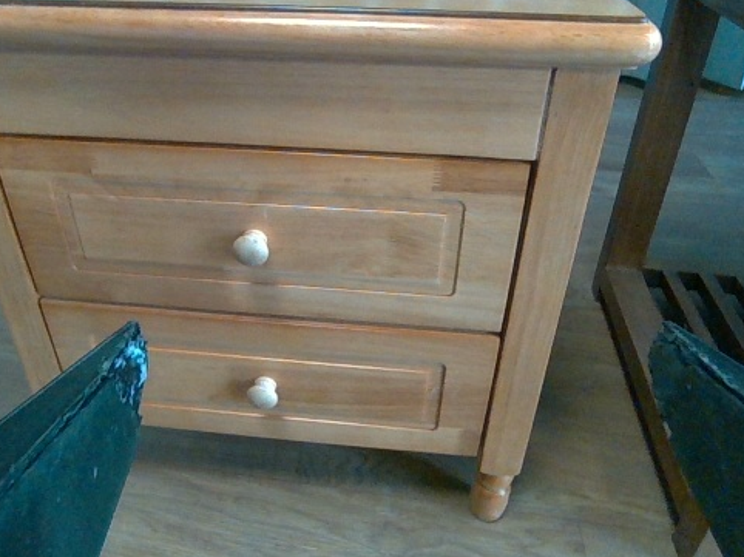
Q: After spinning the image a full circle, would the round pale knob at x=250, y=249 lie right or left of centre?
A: left
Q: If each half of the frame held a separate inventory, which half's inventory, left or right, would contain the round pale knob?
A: left
